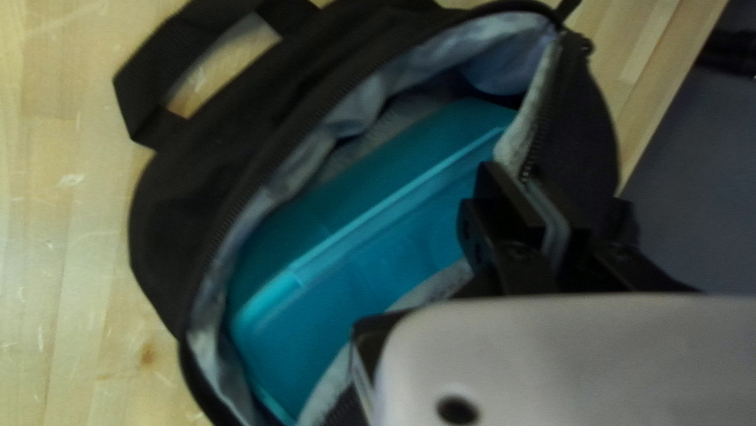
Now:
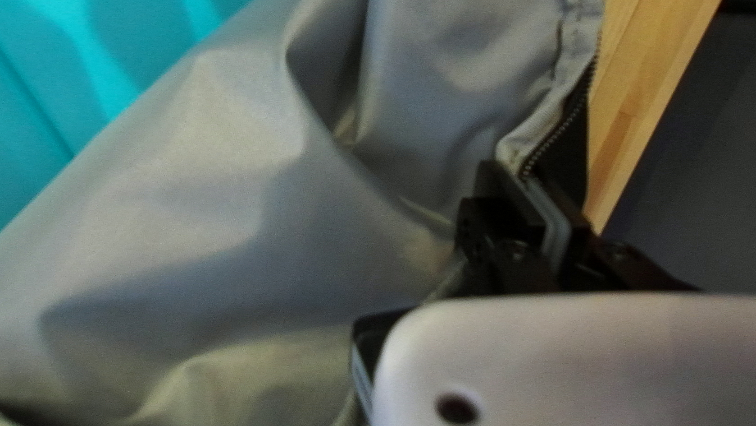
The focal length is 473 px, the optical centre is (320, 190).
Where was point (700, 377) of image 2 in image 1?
on the gripper
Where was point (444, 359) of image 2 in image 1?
on the gripper
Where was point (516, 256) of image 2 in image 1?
on the gripper
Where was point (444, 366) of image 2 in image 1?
on the gripper
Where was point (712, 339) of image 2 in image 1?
on the gripper
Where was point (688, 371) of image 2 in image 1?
on the gripper
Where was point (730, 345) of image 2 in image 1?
on the gripper
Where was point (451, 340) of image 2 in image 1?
on the gripper
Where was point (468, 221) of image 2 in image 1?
on the gripper
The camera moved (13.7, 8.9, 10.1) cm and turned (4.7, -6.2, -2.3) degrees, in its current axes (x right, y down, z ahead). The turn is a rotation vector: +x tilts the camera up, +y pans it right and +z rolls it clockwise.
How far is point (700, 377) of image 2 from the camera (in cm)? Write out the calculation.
Match in image 1: it moves with the camera, so can't triangulate
Depth by eye ≈ 6.8 cm
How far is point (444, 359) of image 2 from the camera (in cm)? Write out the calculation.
Match in image 1: it moves with the camera, so can't triangulate
Depth by eye ≈ 7.8 cm
